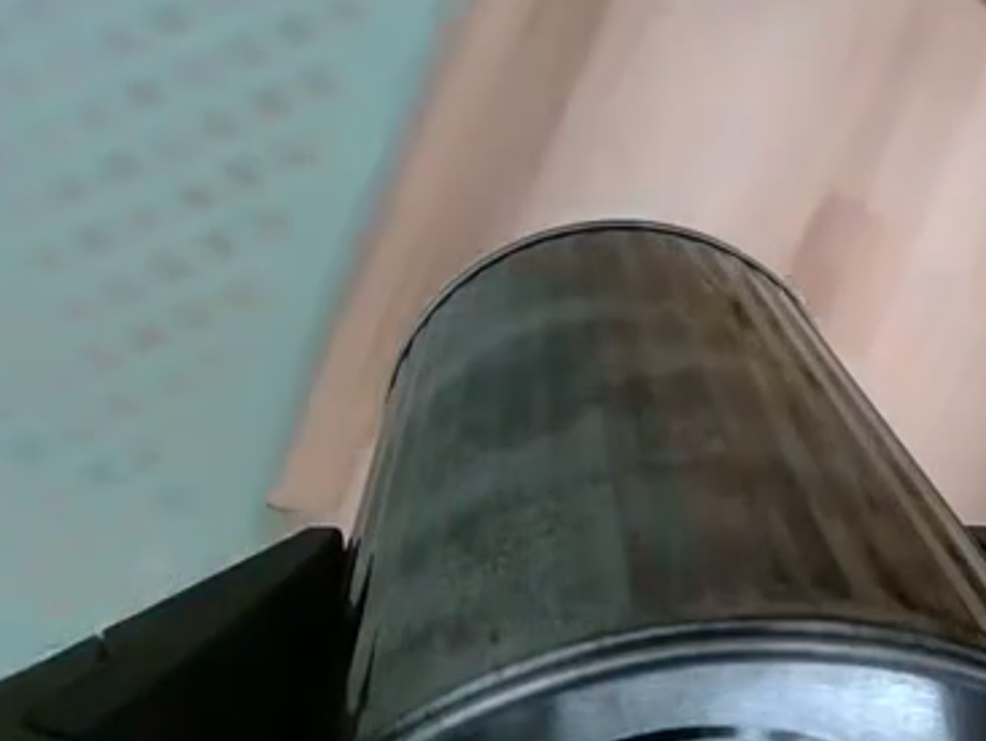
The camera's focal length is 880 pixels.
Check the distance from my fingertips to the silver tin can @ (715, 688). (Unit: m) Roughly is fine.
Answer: About 0.04 metres from the silver tin can @ (715, 688).
